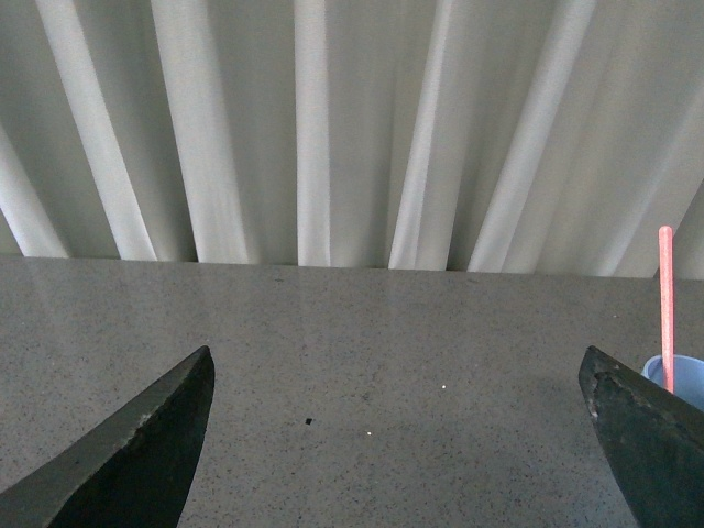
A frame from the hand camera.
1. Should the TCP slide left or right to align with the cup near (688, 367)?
Right!
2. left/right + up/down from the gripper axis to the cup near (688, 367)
Shift 10.7 in right and 7.2 in down.
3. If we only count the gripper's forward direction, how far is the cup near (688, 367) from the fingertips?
That'd be 7.7 in.
